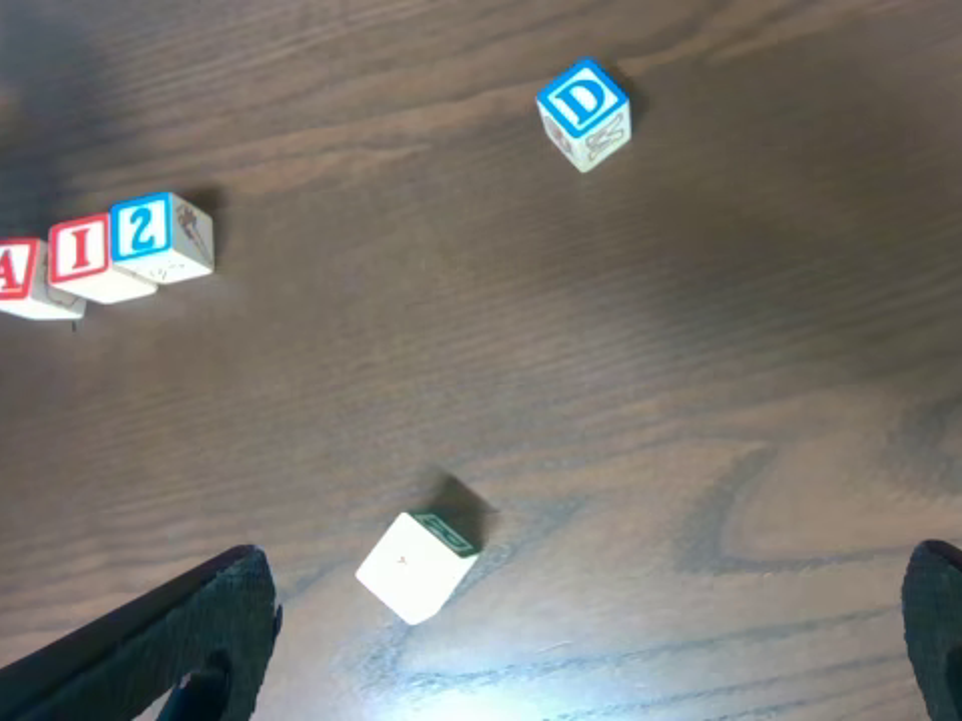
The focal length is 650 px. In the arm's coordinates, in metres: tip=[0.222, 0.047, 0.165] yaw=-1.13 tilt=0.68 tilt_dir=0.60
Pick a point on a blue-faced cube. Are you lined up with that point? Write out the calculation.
Blue-faced cube: pixel (165, 243)
Spot straight below the gripper: (634, 547)
Offset right in the picture ~ -0.202 m
Offset up in the picture ~ 0.127 m
Picture right, in the arm's axes = (cos(yaw), sin(yaw)) = (cos(-1.13), sin(-1.13)) = (0.427, -0.904)
Picture up, in the arm's axes = (-sin(yaw), cos(yaw)) = (0.904, 0.427)
Move = offset right * picture right + offset up * picture up = -0.202 * (0.427, -0.904) + 0.127 * (0.904, 0.427) = (0.029, 0.237) m
Target = tip + move = (0.222, 0.047) + (0.029, 0.237) = (0.251, 0.284) m
Length of the move = sqrt(0.029**2 + 0.237**2) = 0.239 m
Lined up (within 0.02 m)? 0.239 >= 0.02, so no
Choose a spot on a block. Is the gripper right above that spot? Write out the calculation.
Block: pixel (582, 101)
Spot straight below the gripper: (634, 547)
Offset right in the picture ~ -0.019 m
Offset up in the picture ~ 0.183 m
Picture right, in the arm's axes = (cos(yaw), sin(yaw)) = (cos(-1.13), sin(-1.13)) = (0.427, -0.904)
Picture up, in the arm's axes = (-sin(yaw), cos(yaw)) = (0.904, 0.427)
Move = offset right * picture right + offset up * picture up = -0.019 * (0.427, -0.904) + 0.183 * (0.904, 0.427) = (0.157, 0.095) m
Target = tip + move = (0.222, 0.047) + (0.157, 0.095) = (0.379, 0.142) m
Length of the move = sqrt(0.157**2 + 0.095**2) = 0.184 m
Lined up (within 0.02 m)? 0.184 >= 0.02, so no
